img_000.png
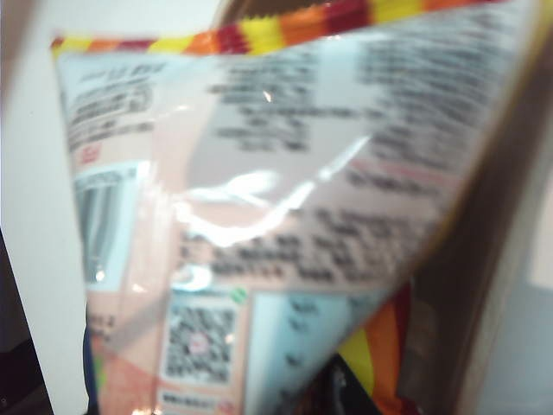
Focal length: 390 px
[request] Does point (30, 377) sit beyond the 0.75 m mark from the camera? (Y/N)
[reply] Y.
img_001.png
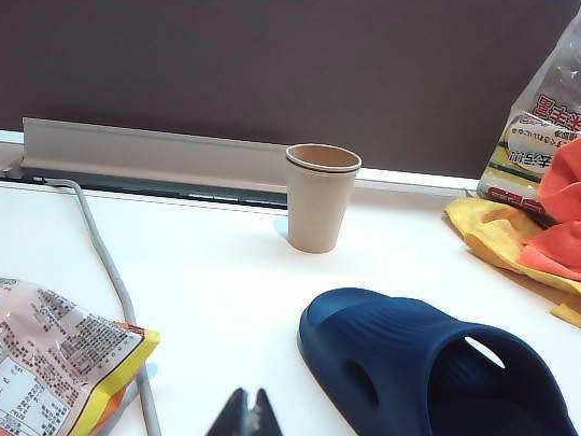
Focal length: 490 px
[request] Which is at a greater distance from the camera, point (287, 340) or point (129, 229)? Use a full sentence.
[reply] Comparing point (287, 340) with point (129, 229), the object at greater depth is point (129, 229).
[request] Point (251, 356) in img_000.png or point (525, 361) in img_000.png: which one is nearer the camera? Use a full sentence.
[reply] From the camera's viewpoint, the closer of point (251, 356) in img_000.png and point (525, 361) in img_000.png is point (251, 356) in img_000.png.
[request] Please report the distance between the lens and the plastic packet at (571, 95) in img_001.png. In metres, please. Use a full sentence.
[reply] Relative to the camera, the plastic packet at (571, 95) in img_001.png sits at a depth of 0.597 m.
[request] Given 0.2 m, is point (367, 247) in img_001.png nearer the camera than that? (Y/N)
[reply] N.
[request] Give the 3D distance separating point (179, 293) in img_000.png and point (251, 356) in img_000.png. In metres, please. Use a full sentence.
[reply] The Euclidean distance from point (179, 293) in img_000.png to point (251, 356) in img_000.png measures 0.015 m.
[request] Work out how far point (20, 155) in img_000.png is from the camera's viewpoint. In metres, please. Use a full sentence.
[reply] From the lens, point (20, 155) in img_000.png is about 0.474 m away.
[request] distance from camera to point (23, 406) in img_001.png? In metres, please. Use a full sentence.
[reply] Measured from the camera, point (23, 406) in img_001.png is 0.237 m away.
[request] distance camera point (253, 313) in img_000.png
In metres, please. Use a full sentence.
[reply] Point (253, 313) in img_000.png appears at a camera distance of 0.062 m.
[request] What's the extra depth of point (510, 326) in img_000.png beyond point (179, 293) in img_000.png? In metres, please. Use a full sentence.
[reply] The front-to-back separation from point (179, 293) in img_000.png back to point (510, 326) in img_000.png is 0.083 m.
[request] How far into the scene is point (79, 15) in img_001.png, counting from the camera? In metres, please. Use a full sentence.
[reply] The range from the camera to point (79, 15) in img_001.png is 0.623 m.
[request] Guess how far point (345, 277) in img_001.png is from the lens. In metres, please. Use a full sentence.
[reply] Looking through the camera, point (345, 277) in img_001.png is about 0.481 m away.
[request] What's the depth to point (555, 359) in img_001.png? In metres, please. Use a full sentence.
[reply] The distance between the lens and point (555, 359) in img_001.png is 0.399 m.
